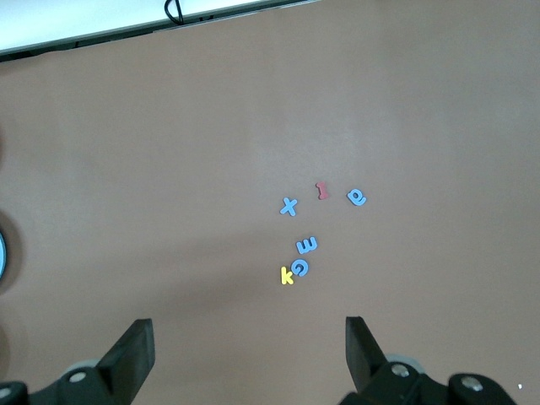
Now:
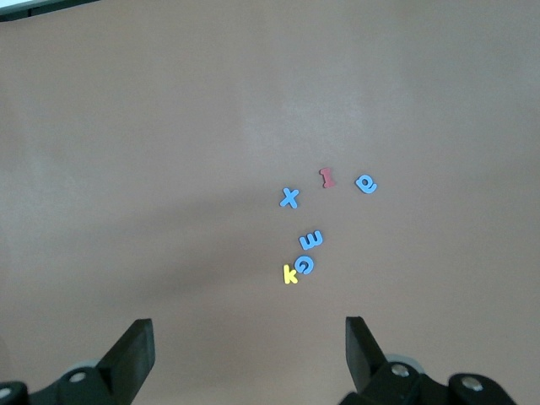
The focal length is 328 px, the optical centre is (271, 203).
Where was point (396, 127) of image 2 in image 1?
[384, 149]
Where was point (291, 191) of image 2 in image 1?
[290, 200]
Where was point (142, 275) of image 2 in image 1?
[154, 271]
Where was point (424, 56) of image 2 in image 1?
[408, 89]
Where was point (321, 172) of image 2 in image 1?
[317, 185]
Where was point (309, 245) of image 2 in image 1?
[304, 249]
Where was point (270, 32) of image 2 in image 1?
[277, 66]
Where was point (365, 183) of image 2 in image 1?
[356, 196]
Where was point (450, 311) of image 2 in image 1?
[432, 317]
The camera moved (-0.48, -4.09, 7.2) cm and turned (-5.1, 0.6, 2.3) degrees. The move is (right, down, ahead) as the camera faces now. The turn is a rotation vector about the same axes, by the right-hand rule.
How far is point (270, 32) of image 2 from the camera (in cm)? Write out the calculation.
Same point in image 1: (277, 66)
Lens distortion: small
With the camera's turn undone = (277, 66) rotated by (5.1, -0.6, -2.3) degrees = (267, 30)
Parallax in x = 267 − 270 = -3 px, too small to triangulate
Depth by eye ≈ 51.1 cm
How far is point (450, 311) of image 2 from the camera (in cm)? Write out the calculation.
Same point in image 1: (432, 317)
Lens distortion: small
With the camera's turn undone = (432, 317) rotated by (5.1, -0.6, -2.3) degrees = (427, 278)
Parallax in y = 278 − 311 = -33 px
Pixels from centre = 278 − 203 = 75 px
Depth = (focal length × move down − pixels from centre × move ahead) ÷ parallax = (328 × (-4.09) − 75 × 7.2) ÷ (-33) = (-1341.52 − 540) ÷ (-33) = -1881.52 ÷ (-33) = 57.0 cm
